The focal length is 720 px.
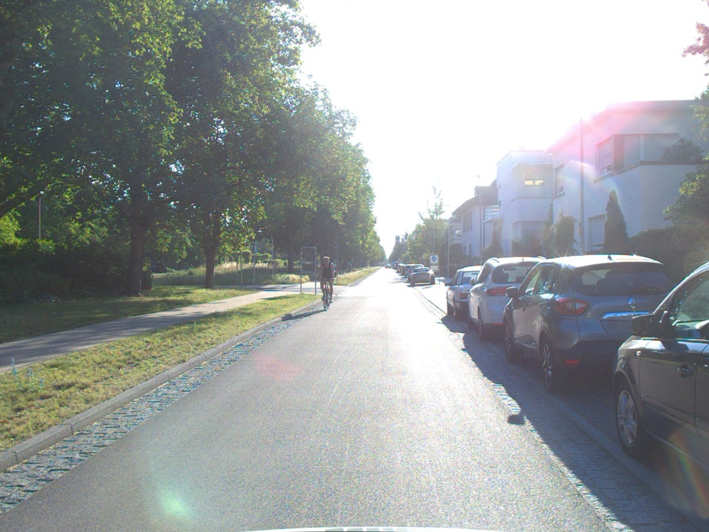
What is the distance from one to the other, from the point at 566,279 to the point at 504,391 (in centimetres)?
147

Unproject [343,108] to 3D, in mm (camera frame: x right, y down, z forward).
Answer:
(-500, -6801, 32452)

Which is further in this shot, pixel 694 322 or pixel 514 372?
pixel 514 372

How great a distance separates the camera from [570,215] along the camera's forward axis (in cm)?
3237

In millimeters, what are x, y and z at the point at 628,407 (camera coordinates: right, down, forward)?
(2263, 1116, 5959)

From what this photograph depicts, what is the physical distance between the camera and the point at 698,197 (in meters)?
18.1

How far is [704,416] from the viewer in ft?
14.6

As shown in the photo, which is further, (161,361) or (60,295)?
(60,295)

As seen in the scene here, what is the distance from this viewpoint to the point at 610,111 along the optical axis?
30218 mm

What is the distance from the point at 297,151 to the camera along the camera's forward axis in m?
33.2

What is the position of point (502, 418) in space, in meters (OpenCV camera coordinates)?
(1.44, 1.41, 7.01)

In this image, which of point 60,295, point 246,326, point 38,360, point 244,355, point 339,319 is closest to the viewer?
point 38,360

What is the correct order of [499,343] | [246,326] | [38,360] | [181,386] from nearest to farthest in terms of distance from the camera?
1. [181,386]
2. [38,360]
3. [499,343]
4. [246,326]

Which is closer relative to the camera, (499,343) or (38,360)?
(38,360)

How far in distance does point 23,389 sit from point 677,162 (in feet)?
81.7

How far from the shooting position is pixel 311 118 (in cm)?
3320

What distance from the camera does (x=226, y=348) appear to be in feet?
42.5

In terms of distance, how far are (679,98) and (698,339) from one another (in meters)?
28.1

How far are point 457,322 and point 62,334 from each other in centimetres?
958

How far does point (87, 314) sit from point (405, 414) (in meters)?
12.3

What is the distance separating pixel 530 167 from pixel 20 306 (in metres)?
43.0

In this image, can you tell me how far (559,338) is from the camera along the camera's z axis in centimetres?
840

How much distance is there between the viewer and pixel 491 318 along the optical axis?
44.8ft
